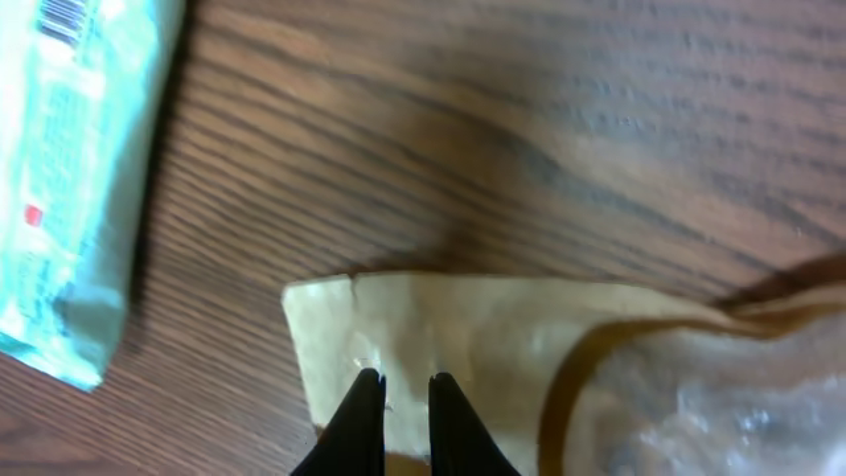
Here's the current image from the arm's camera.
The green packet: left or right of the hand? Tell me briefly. Measured against the claw, the green packet lies left.
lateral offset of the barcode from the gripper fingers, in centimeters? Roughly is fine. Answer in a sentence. In the left-right direction, the barcode is displaced from the claw by 8 cm left.
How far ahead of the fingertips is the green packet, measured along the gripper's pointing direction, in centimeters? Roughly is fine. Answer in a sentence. The remaining forward travel before the fingers are even with the green packet is 4 cm.
